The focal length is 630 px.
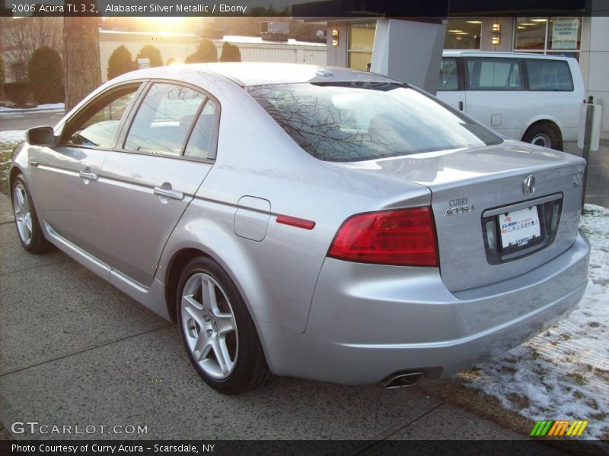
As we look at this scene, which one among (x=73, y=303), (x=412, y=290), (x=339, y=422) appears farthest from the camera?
(x=73, y=303)

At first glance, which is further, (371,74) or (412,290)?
(371,74)

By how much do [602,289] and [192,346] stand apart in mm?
2954

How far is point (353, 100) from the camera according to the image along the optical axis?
11.2ft

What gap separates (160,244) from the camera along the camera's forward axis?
3381 mm

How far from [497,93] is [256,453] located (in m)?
8.48

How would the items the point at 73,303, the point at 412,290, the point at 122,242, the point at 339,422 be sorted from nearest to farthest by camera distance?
the point at 412,290
the point at 339,422
the point at 122,242
the point at 73,303

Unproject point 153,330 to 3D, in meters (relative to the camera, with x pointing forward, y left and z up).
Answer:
(4.01, 0.96, -0.66)

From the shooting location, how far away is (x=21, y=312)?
4285 millimetres

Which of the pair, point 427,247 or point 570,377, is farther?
point 570,377

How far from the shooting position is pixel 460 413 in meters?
3.04

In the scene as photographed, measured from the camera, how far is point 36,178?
16.1ft

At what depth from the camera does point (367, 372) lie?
2.57 m

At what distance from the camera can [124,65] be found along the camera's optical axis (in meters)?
34.2

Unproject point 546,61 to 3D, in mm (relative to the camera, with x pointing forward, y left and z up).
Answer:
(10492, -4036, 2778)

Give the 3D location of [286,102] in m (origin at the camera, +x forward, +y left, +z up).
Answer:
(3.21, 0.09, 0.64)

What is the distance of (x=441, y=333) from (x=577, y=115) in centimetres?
924

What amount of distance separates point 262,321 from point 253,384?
0.48 metres

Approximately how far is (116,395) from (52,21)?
32.9 metres

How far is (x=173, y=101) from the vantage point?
11.9 ft

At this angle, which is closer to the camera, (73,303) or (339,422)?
(339,422)

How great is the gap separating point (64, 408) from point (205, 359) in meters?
0.72

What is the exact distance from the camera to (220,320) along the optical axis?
3100 millimetres
